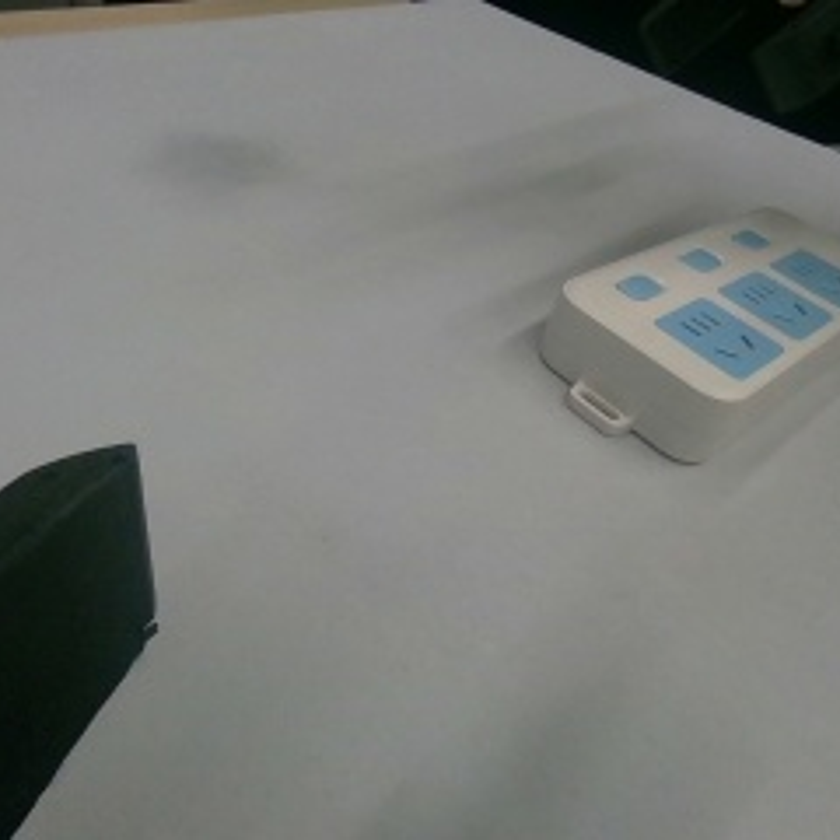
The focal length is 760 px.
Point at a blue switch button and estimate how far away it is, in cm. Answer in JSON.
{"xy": [698, 323], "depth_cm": 25.4}
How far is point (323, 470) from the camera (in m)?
0.212
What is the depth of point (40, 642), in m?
0.069
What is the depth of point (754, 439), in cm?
26.2
